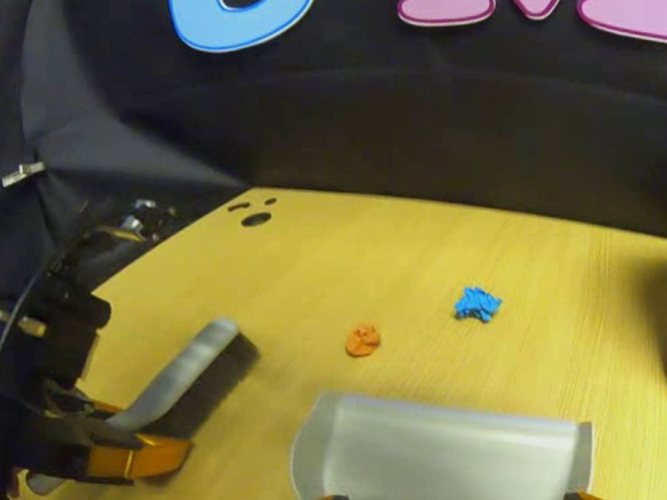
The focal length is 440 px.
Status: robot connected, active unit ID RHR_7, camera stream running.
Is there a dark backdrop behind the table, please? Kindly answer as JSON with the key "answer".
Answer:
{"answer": "yes"}
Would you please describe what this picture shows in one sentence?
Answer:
A robot gripper holds a grey-handled brush over a light wooden table with a grey dustpan and two small crumpled pieces, one orange and one blue, in front of a dark backdrop.
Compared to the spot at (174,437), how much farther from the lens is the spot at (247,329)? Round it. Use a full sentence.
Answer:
The distance from the camera to the spot at (247,329) minus the distance to the spot at (174,437) comes out to 5 inches.
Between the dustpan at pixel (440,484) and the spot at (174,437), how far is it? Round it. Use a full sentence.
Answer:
distance from the spot at (174,437) to the dustpan at pixel (440,484) is roughly 9 inches
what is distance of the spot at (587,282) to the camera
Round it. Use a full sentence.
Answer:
The range from the camera to the spot at (587,282) is 16 inches.
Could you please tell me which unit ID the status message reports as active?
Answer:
RHR_7
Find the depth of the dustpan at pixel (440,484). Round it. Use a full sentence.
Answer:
The distance from the camera to the dustpan at pixel (440,484) comes out to 9 inches.
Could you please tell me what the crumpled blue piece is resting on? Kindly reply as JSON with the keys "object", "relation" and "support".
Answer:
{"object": "crumpled blue piece", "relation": "on", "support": "wooden tabletop"}
